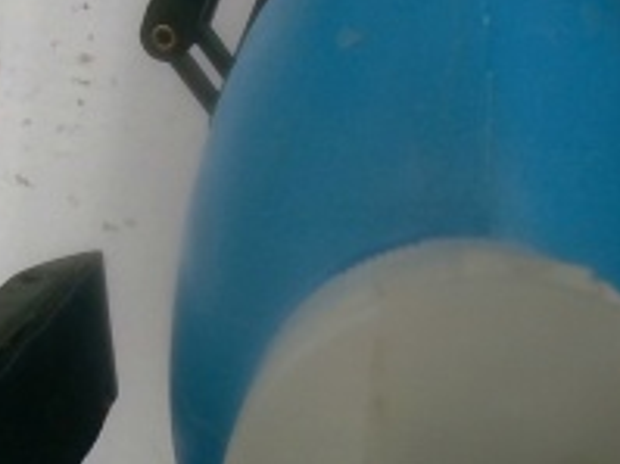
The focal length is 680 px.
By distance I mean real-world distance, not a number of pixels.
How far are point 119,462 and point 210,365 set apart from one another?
28.3 cm

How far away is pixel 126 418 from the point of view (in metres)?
0.331

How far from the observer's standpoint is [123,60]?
0.306 meters

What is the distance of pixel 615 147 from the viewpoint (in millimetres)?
78

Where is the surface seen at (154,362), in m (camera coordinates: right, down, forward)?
(-0.075, 0.063, 0.326)

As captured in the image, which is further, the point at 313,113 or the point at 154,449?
the point at 154,449

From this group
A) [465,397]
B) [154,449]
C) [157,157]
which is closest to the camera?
[465,397]

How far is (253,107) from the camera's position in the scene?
0.087 metres

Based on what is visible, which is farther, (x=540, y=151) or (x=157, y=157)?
(x=157, y=157)

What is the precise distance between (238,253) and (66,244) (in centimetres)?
25.9

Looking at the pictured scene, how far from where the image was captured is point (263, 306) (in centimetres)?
7.8

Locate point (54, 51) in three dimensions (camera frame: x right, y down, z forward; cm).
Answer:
(-11.5, -8.1, 30.6)

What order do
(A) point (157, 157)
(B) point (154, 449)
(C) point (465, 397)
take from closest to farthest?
1. (C) point (465, 397)
2. (A) point (157, 157)
3. (B) point (154, 449)

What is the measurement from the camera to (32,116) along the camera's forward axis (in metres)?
0.310

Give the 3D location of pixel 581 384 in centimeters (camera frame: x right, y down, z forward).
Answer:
(2.4, 1.4, 6.1)

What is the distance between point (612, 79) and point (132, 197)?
26.2 cm

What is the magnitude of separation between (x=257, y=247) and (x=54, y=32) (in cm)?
26.6

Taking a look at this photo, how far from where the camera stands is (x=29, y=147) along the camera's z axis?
1.024 ft

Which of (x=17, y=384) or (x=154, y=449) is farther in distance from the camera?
(x=154, y=449)

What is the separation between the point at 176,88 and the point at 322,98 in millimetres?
241

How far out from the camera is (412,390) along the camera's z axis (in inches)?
2.44

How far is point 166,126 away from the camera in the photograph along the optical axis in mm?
310

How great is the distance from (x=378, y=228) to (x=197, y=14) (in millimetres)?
83
